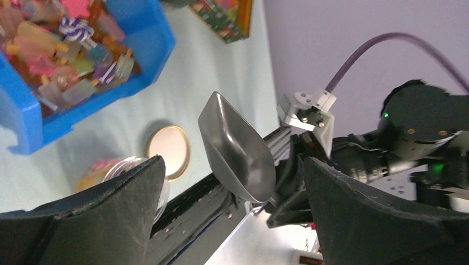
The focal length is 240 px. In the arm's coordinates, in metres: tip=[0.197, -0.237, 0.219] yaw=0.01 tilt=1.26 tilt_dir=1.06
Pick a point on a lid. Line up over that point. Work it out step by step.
Lid: at (168, 144)
Where the gripper would land: (71, 158)
Error right in the picture ≈ 0.139 m
Error up in the picture ≈ 0.020 m
Picture right, in the arm's axes = (cos(yaw), sin(yaw)) = (cos(0.01), sin(0.01)) = (1.000, 0.010)
Picture up, in the arm's axes = (-sin(yaw), cos(yaw)) = (-0.010, 1.000)
Move = error right × picture right + error up × picture up = 0.139 × (1.000, 0.010) + 0.020 × (-0.010, 1.000) = (0.139, 0.021) m
Target = tip + move = (0.197, -0.237) + (0.139, 0.021) = (0.336, -0.216) m
Distance to move = √(0.139² + 0.021²) = 0.141 m
Lined up to begin with (within 0.02 m)? 0.141 ≥ 0.02, so no
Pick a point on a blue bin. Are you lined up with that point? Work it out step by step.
Blue bin: at (137, 14)
Where the gripper would land: (71, 158)
Error right in the picture ≈ 0.013 m
Error up in the picture ≈ 0.146 m
Picture right, in the arm's axes = (cos(yaw), sin(yaw)) = (cos(0.01), sin(0.01)) = (1.000, 0.010)
Picture up, in the arm's axes = (-sin(yaw), cos(yaw)) = (-0.010, 1.000)
Move = error right × picture right + error up × picture up = 0.013 × (1.000, 0.010) + 0.146 × (-0.010, 1.000) = (0.012, 0.146) m
Target = tip + move = (0.197, -0.237) + (0.012, 0.146) = (0.209, -0.091) m
Distance to move = √(0.012² + 0.146²) = 0.146 m
Lined up (within 0.02 m)? 0.146 ≥ 0.02, so no
